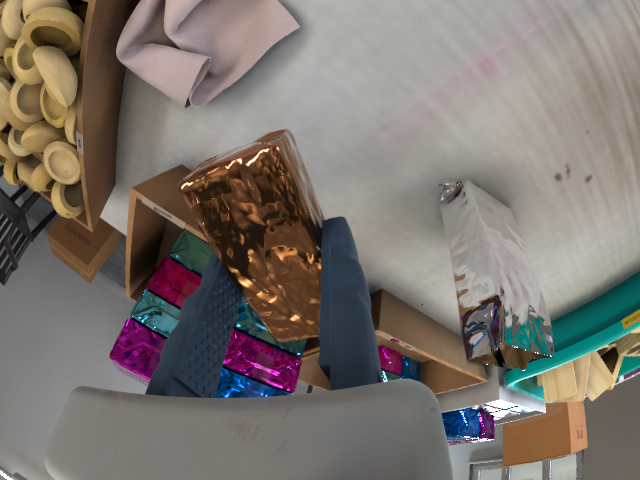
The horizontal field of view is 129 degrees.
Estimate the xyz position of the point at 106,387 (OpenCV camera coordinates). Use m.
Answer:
(-1.963, 1.356, 1.835)

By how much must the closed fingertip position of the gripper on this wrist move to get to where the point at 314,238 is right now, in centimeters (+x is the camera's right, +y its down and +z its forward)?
(-0.6, 0.0, -2.1)

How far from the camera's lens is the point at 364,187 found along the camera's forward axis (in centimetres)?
21.9

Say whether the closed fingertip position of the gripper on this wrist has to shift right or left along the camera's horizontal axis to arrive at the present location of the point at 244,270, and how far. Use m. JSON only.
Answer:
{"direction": "left", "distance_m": 0.038}

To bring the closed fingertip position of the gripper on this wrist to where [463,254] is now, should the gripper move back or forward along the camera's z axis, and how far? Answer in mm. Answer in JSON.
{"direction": "forward", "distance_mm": 27}

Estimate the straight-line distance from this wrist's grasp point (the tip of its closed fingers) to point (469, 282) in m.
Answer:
0.088

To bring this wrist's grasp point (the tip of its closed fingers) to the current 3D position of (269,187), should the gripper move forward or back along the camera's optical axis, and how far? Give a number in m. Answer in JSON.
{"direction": "back", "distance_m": 0.034}

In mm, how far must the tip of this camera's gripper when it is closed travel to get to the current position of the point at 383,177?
97

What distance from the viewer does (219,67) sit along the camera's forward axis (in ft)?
0.536

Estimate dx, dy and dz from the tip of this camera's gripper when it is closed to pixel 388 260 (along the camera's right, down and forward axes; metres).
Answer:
(0.064, 0.021, 0.138)

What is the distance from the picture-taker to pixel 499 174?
0.183m

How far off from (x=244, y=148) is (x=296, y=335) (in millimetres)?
102

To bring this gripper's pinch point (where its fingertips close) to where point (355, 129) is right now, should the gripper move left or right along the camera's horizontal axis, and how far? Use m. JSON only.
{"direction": "right", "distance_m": 0.021}

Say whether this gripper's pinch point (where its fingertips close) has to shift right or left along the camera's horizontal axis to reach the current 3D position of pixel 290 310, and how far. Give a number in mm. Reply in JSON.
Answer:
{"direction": "left", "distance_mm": 19}

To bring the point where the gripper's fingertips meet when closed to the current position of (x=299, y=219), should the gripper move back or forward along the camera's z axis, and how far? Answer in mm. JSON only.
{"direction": "back", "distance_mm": 27}

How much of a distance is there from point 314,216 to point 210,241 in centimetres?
4.7

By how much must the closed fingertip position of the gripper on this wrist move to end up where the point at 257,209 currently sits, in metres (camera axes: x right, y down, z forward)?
(-0.028, -0.011, -0.028)

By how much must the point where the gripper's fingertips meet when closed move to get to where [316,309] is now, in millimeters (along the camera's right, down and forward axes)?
(-5, 35, 3)

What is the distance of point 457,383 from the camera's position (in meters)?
0.366

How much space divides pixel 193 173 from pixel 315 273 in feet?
0.224
